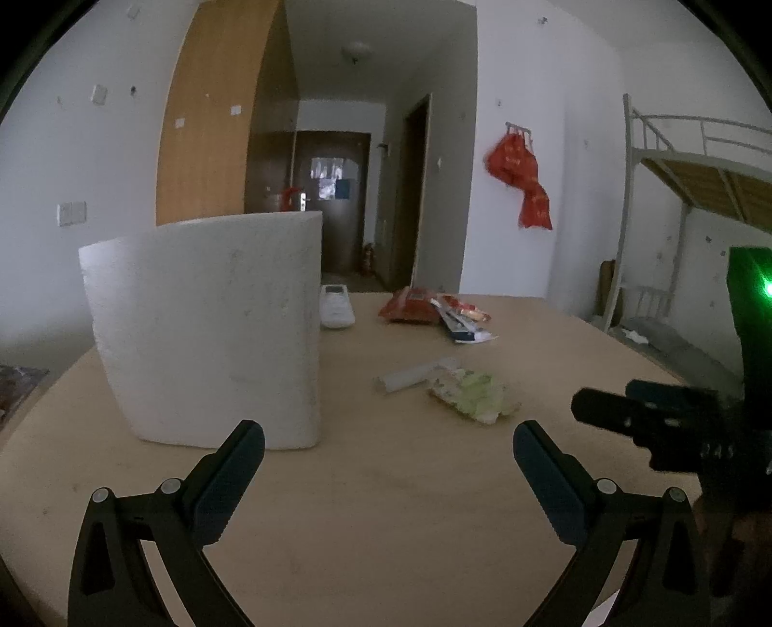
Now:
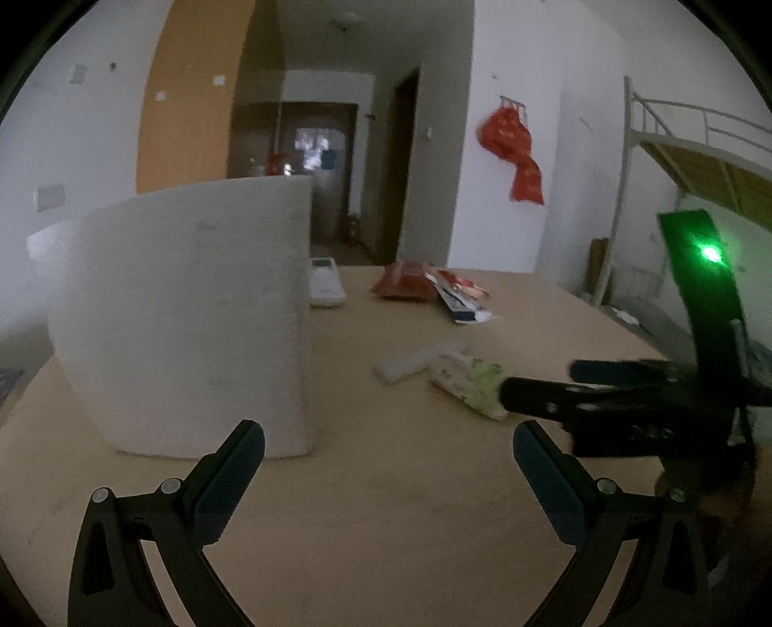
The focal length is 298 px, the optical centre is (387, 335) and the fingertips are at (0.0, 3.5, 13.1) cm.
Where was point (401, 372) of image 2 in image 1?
[400, 383]
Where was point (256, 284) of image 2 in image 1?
[274, 303]
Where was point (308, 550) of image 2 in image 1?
[304, 525]
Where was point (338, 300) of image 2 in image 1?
[347, 323]
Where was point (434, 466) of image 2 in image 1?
[423, 461]
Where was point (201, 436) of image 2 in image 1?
[220, 428]
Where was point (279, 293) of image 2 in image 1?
[291, 307]
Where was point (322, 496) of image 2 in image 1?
[320, 482]
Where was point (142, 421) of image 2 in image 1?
[170, 412]
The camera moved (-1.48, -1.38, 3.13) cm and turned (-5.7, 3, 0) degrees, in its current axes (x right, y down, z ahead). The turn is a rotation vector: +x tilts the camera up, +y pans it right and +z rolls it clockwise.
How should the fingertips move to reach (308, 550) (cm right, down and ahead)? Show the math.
In image 1: (304, 525)
Lens distortion: too large to triangulate
Depth ≈ 11.9 cm
Right of the camera ≈ -4.0 cm
Down from the camera ≈ 11.0 cm
From the fingertips = (right, down, depth) − fingertips = (-4.0, 11.0, 11.9) − (0.0, 3.5, 13.1) = (-4.0, 7.5, -1.2) cm
Is that point where the fingertips would close? no
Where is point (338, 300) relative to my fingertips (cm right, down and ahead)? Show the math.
In image 1: (347, 323)
Lens distortion: small
Without the rotation = (347, 323) rotated by (5.7, -3, 0) degrees = (331, 293)
Disparity in x = 331 − 338 = -7 px, too small to triangulate
Depth ≈ 36.7 cm
Right of the camera = (x − centre x) × depth ÷ focal length = (338 − 387) × 36.7 ÷ 298 = -6.0 cm
Down from the camera = (y − centre y) × depth ÷ focal length = (300 − 335) × 36.7 ÷ 298 = -4.3 cm
From the fingertips = (right, down, depth) − fingertips = (-6.0, -4.3, 36.7) − (0.0, 3.5, 13.1) = (-6.0, -7.8, 23.6) cm
Is that point where the fingertips would close? no
